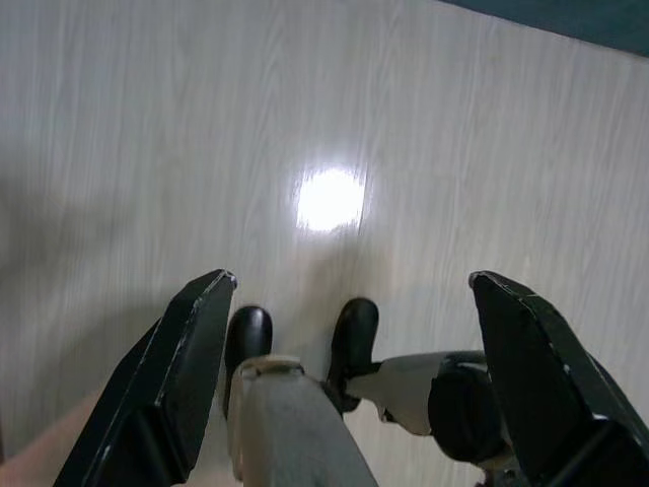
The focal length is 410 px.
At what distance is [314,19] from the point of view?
636 millimetres

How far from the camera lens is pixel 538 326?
0.265 feet

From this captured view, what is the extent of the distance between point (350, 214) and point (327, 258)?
80 millimetres

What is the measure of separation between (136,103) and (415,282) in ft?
1.681

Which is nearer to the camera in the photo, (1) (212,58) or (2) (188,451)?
(2) (188,451)

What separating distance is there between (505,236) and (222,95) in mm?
537

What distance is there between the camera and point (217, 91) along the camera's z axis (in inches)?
24.04

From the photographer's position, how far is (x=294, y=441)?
231mm

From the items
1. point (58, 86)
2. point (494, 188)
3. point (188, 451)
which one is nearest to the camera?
point (188, 451)

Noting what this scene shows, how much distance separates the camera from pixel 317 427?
0.259m

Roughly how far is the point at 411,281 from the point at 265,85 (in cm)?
39.2

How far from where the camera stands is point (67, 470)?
60 mm

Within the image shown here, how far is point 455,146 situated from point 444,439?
518 millimetres

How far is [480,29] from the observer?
0.717 metres

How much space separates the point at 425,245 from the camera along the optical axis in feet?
2.312

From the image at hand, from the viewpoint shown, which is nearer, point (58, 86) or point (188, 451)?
point (188, 451)

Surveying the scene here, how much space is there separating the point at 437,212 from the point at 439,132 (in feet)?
0.446

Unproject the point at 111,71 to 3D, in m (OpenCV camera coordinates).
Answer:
(-0.307, -0.239, 0.577)

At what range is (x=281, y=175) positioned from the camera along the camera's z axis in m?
0.638

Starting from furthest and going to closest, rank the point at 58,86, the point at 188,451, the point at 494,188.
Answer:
the point at 494,188, the point at 58,86, the point at 188,451

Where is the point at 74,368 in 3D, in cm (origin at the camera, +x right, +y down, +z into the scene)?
(-36.8, 18.5, 59.2)

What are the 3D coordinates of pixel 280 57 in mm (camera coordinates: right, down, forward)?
(-74, -280, 628)

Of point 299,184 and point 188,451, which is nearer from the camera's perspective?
point 188,451
